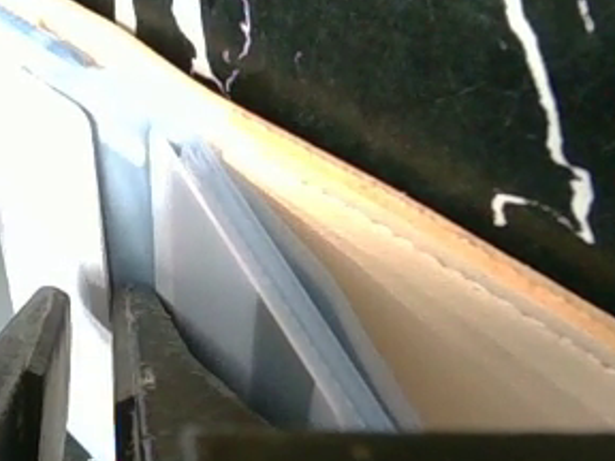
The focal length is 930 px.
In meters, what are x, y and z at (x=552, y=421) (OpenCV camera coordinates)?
(0.022, 0.018, 0.091)

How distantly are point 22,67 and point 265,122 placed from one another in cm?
5.0

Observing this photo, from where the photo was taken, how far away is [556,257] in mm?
89

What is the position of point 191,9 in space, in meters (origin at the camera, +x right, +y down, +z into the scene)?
(-0.014, -0.027, 0.111)

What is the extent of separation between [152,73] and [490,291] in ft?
0.175

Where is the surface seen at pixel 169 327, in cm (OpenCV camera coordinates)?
(-1.8, 1.3, 12.0)

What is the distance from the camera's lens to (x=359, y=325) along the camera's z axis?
104 millimetres

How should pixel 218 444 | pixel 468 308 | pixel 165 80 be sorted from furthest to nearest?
pixel 165 80 → pixel 468 308 → pixel 218 444

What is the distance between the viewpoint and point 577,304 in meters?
0.088

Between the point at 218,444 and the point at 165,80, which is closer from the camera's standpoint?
the point at 218,444

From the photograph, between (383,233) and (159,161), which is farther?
(159,161)

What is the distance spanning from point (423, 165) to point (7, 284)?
0.379ft

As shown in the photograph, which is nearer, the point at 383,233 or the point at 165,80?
the point at 383,233

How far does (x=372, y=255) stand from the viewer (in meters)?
0.098

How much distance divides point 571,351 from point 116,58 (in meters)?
0.070

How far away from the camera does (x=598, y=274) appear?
0.086m

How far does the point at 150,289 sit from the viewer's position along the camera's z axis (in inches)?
5.44

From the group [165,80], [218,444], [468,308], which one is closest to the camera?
[218,444]

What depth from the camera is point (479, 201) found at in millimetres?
92

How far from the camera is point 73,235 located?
0.492 ft

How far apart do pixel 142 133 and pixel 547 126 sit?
0.059m

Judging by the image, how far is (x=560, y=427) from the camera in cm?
9.1

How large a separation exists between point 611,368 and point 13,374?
6.0 cm
